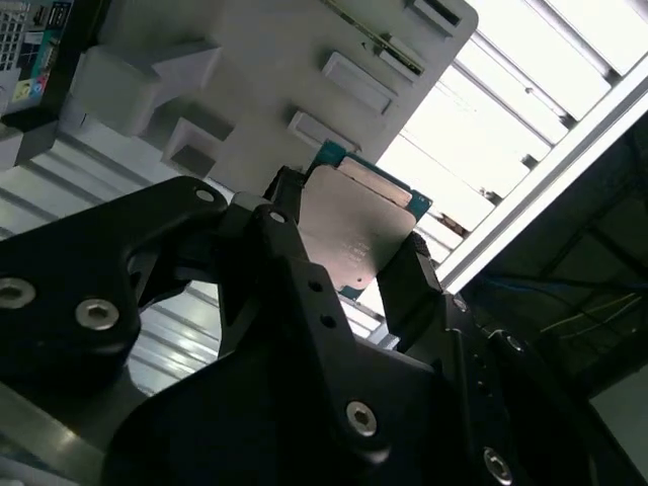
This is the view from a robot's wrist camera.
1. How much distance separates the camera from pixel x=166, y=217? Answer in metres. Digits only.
0.093
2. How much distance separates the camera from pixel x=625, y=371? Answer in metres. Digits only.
1.116
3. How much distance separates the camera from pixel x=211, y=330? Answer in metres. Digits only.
0.414
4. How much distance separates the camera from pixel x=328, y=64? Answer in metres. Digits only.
0.273
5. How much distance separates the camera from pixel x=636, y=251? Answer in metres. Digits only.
1.238
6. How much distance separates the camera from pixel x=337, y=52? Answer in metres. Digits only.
0.276
